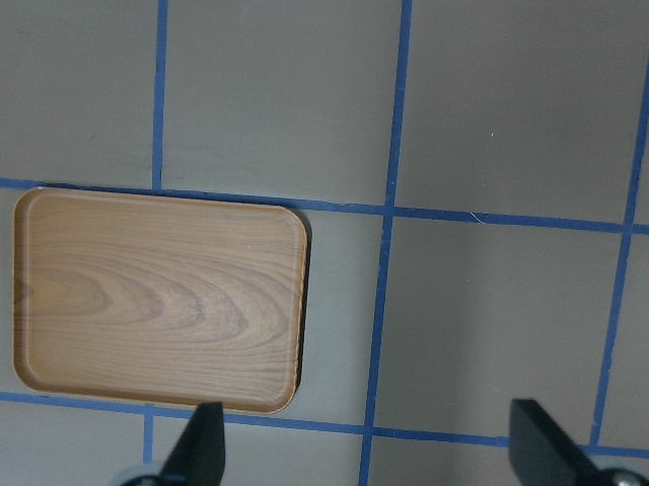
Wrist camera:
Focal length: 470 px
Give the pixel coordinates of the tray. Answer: [157, 299]
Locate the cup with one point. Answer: I don't see the cup anywhere in the frame.
